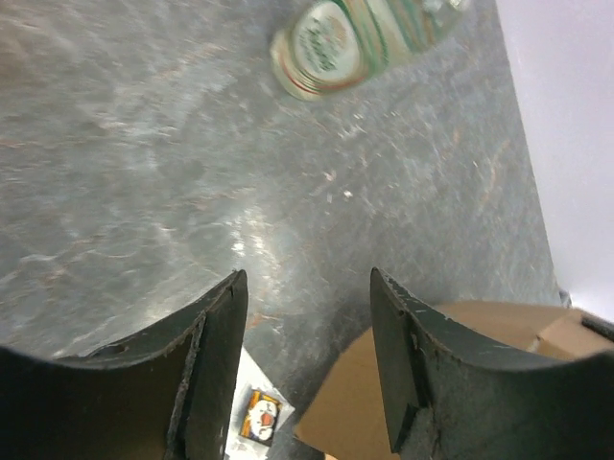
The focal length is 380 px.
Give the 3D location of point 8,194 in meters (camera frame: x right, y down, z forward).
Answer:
(-0.137, -0.017, 0.167)

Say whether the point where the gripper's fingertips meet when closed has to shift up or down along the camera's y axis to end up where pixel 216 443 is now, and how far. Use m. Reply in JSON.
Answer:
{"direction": "down", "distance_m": 0.037}

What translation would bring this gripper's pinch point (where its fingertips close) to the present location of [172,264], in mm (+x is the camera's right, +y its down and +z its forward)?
(-78, 0, 65)

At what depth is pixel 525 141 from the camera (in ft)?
2.14

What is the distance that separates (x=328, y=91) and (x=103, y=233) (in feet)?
0.57

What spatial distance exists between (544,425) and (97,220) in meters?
0.20

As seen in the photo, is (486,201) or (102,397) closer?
(102,397)

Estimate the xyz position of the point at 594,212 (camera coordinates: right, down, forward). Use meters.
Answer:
(0.500, -0.033, 0.662)

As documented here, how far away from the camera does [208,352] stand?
9.2 centimetres

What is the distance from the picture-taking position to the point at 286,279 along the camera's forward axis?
0.884 ft

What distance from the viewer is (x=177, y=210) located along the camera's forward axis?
220 mm

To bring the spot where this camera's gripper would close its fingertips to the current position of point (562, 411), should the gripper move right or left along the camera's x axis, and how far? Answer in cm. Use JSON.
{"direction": "right", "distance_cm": 2.7}

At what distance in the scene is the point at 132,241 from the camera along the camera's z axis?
0.20 m

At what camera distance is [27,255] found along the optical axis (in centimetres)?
17.0

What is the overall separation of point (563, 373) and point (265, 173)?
0.794 ft

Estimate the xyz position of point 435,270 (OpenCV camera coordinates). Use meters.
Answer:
(0.132, 0.043, 0.407)

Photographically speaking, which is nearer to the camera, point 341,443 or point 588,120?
point 341,443

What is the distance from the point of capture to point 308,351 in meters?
0.28

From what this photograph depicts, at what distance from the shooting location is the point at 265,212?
0.860 feet

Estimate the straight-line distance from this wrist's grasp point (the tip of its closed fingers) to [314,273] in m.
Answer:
0.14

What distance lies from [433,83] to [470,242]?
200 millimetres

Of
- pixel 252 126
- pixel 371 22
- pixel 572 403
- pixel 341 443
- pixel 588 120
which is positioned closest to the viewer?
pixel 572 403

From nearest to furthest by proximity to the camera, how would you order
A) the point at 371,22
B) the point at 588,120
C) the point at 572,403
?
the point at 572,403, the point at 371,22, the point at 588,120

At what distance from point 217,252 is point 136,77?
0.11 meters

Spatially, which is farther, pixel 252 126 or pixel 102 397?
pixel 252 126

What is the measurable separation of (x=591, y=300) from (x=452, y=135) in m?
0.51

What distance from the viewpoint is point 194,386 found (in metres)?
0.08
